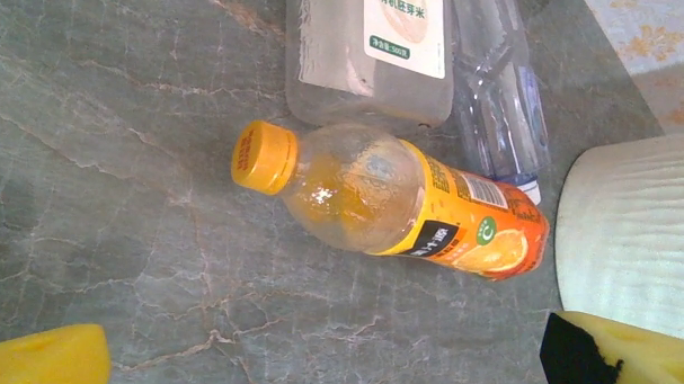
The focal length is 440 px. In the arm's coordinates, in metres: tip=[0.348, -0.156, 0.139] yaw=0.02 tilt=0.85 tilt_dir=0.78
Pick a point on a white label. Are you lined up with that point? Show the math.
White label: pixel (374, 8)
Spot straight below the gripper: (142, 275)
Error right in the picture ≈ 0.091 m
Error up in the picture ≈ 0.125 m
Picture right, in the arm's axes = (cos(yaw), sin(yaw)) = (cos(0.02), sin(0.02)) = (1.000, 0.020)
Picture up, in the arm's axes = (-sin(yaw), cos(yaw)) = (-0.020, 1.000)
Move = error right × picture right + error up × picture up = 0.091 × (1.000, 0.020) + 0.125 × (-0.020, 1.000) = (0.088, 0.127) m
Goal = tip + move = (0.348, -0.156) + (0.088, 0.127) = (0.436, -0.029) m
Length of the move = √(0.088² + 0.127²) = 0.155 m
Lined up (within 0.02 m)? 0.155 ≥ 0.02, so no
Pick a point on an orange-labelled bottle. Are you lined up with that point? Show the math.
Orange-labelled bottle: pixel (402, 199)
Spot straight below the gripper: (142, 275)
Error right in the picture ≈ 0.099 m
Error up in the picture ≈ 0.031 m
Picture right, in the arm's axes = (cos(yaw), sin(yaw)) = (cos(0.02), sin(0.02)) = (1.000, 0.020)
Picture up, in the arm's axes = (-sin(yaw), cos(yaw)) = (-0.020, 1.000)
Move = error right × picture right + error up × picture up = 0.099 × (1.000, 0.020) + 0.031 × (-0.020, 1.000) = (0.098, 0.033) m
Goal = tip + move = (0.348, -0.156) + (0.098, 0.033) = (0.446, -0.123) m
Length of the move = √(0.098² + 0.033²) = 0.103 m
Lined up (within 0.02 m)? 0.103 ≥ 0.02, so no
